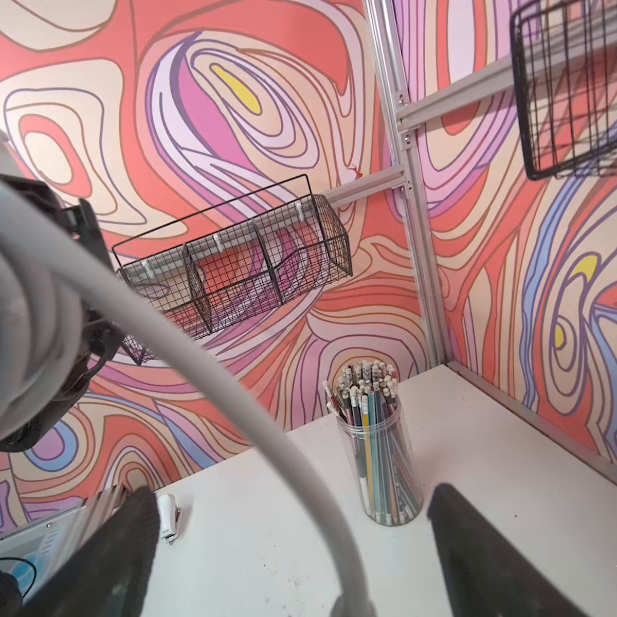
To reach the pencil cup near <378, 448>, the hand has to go right.
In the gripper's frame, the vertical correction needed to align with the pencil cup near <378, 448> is 24 centimeters down.
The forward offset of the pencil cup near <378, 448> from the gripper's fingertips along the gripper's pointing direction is 24 centimeters.
